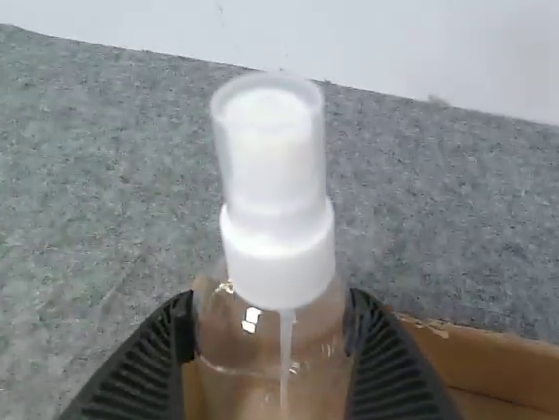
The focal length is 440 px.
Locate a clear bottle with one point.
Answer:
(271,352)

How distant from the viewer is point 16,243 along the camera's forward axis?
0.28 m

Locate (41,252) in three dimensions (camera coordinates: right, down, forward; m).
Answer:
(-0.147, 0.026, 0.279)

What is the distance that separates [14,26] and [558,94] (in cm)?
49.4

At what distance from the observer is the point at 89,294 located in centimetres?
26.3

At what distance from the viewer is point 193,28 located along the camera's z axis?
40.2cm

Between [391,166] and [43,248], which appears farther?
[391,166]

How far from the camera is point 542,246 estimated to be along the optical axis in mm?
302

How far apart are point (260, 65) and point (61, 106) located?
172 mm

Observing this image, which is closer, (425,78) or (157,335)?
(157,335)

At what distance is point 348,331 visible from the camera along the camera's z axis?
119mm

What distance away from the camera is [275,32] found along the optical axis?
38.7 cm

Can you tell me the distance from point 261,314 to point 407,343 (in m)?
0.04

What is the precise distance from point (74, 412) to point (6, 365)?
19.1 centimetres

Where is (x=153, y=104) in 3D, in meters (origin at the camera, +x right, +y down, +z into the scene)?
(-0.103, -0.087, 0.373)

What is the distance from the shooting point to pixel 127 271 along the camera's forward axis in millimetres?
274

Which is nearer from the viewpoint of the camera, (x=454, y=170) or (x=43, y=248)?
(x=43, y=248)

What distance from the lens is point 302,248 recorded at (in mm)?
103
